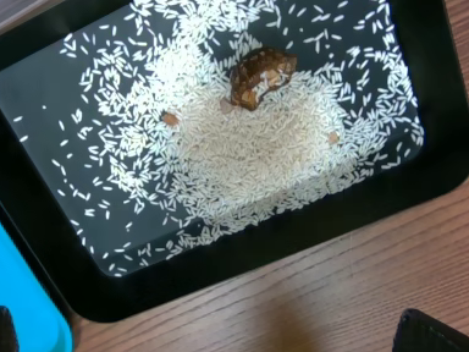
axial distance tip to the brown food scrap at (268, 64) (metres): 0.166
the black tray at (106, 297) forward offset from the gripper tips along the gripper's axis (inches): 6.1
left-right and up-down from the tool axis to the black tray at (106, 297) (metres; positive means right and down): [-0.071, 0.123]
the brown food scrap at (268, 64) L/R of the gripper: right
